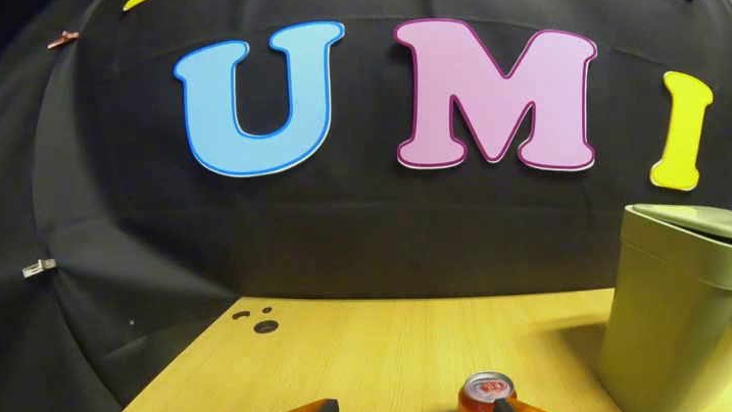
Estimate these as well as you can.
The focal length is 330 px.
In this photo, of the spot at (624, 341) and the spot at (474, 219), the one closer to the camera is the spot at (624, 341).
Ranking the spot at (565, 385) and the spot at (248, 347) by depth, the farther comes out as the spot at (248, 347).
The spot at (248, 347) and the spot at (587, 104) are 78.8 cm apart.
The straight-line distance between the spot at (624, 341) and the spot at (474, 219) is 35.0 cm.
